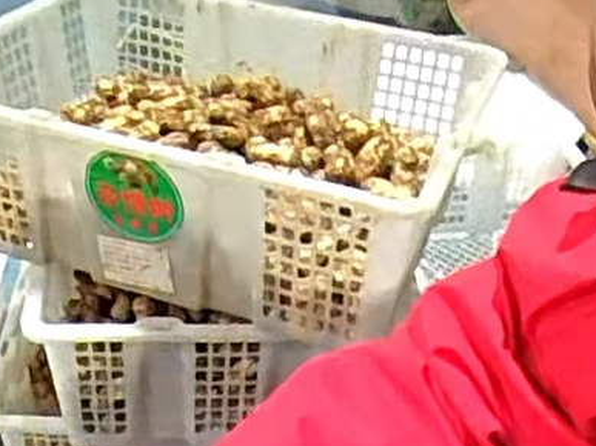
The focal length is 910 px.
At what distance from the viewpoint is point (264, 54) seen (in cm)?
95.3

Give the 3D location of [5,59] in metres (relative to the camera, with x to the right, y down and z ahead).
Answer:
(-0.284, -0.159, 0.880)

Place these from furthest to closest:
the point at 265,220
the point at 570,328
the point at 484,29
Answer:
1. the point at 484,29
2. the point at 265,220
3. the point at 570,328

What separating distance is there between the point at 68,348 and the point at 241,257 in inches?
6.65

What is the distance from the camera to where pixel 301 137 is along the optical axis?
87.7cm

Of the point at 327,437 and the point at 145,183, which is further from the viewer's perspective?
the point at 145,183

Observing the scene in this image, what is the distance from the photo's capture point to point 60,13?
92.7 cm

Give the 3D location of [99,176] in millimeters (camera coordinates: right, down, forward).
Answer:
(-156, -37, 712)

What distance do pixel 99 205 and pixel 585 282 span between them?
1.617ft

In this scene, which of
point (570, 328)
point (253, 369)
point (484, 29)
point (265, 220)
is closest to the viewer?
point (570, 328)

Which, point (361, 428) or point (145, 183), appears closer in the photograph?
point (361, 428)

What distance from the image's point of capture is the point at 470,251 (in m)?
1.426

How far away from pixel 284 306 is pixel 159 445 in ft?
0.771

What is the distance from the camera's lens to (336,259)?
2.291ft

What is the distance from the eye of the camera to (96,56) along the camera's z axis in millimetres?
1017

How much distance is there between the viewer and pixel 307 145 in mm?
857

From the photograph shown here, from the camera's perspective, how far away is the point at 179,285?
0.767m

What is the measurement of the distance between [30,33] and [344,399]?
65.0 cm

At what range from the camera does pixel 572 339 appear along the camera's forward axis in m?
0.333

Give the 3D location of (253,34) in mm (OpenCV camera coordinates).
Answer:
(-46, -192, 937)

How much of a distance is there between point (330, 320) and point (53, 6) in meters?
0.438

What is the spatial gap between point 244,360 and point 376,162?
0.683ft
